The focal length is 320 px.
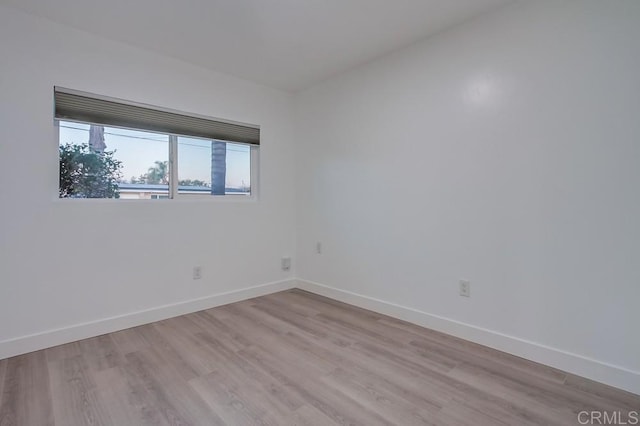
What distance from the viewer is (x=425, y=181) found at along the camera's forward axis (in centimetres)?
265

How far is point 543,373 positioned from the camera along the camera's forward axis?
76.4 inches

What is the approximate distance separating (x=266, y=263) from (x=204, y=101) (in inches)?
72.9

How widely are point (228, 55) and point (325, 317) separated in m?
2.54

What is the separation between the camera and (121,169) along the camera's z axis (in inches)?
108

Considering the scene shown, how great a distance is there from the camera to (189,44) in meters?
2.65

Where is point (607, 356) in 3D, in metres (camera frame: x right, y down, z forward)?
(1.66, 0.83, 1.84)

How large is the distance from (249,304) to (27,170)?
6.94 ft

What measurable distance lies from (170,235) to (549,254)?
9.81ft

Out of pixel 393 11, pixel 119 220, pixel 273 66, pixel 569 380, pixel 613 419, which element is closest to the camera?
pixel 613 419

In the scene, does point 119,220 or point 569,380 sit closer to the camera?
point 569,380

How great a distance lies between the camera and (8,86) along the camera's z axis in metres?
2.17

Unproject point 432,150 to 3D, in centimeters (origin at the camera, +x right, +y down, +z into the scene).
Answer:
(92, -51, 260)

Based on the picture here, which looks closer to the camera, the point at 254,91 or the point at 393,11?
the point at 393,11

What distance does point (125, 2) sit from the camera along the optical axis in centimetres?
210

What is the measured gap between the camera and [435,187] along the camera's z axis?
2592 millimetres

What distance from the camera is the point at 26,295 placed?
2252 millimetres

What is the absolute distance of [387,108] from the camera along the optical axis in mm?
2932

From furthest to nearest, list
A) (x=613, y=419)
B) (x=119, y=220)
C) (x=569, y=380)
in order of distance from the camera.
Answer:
(x=119, y=220), (x=569, y=380), (x=613, y=419)

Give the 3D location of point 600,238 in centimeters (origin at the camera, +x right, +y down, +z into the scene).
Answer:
(164, 15, 185)

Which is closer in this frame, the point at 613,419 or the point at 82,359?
the point at 613,419

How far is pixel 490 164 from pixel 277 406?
2.08 metres

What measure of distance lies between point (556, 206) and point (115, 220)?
10.6 ft
